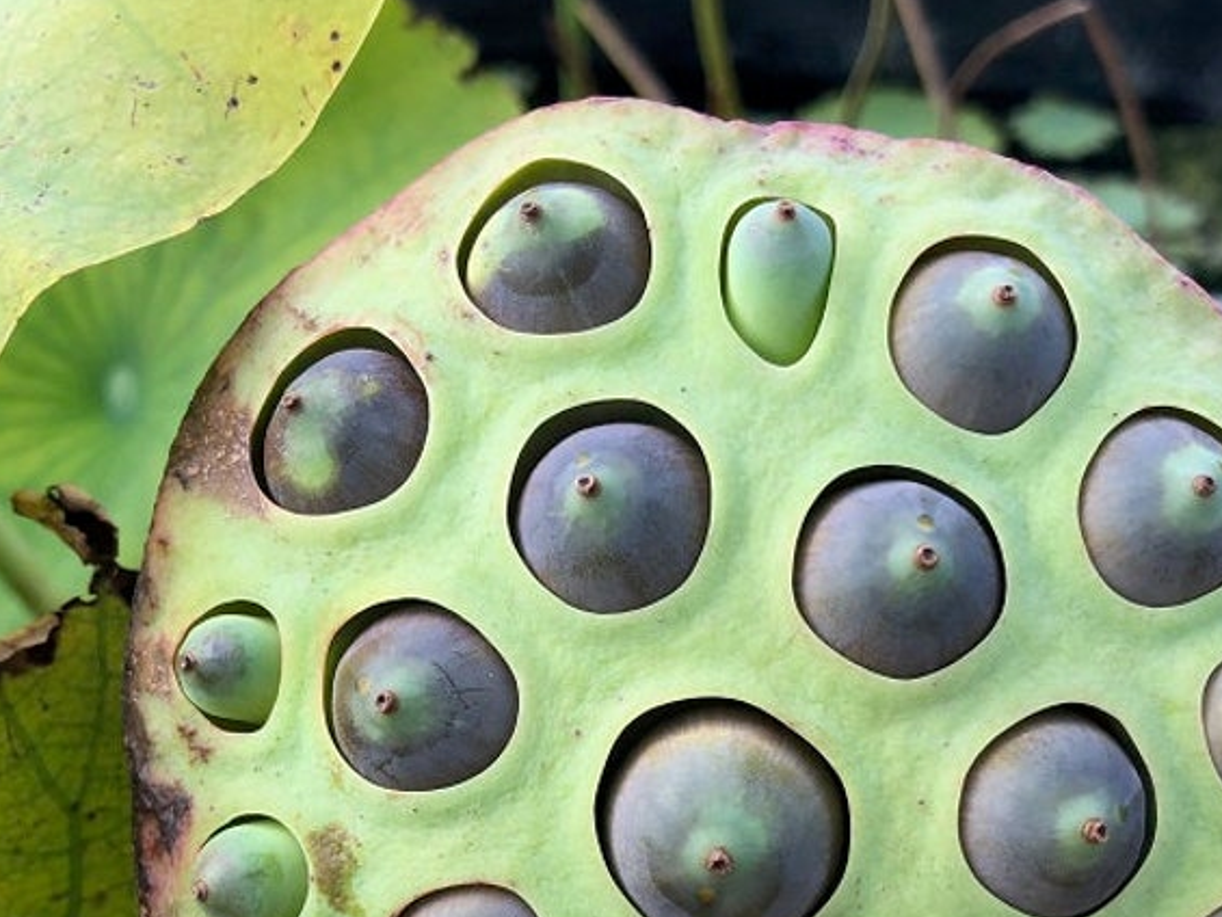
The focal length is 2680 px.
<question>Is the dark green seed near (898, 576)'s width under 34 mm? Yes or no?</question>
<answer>yes</answer>
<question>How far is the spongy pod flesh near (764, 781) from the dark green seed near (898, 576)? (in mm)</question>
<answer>around 18 mm</answer>
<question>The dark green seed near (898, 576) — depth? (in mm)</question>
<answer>around 192 mm</answer>
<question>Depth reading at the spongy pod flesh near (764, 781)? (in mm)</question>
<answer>around 193 mm</answer>
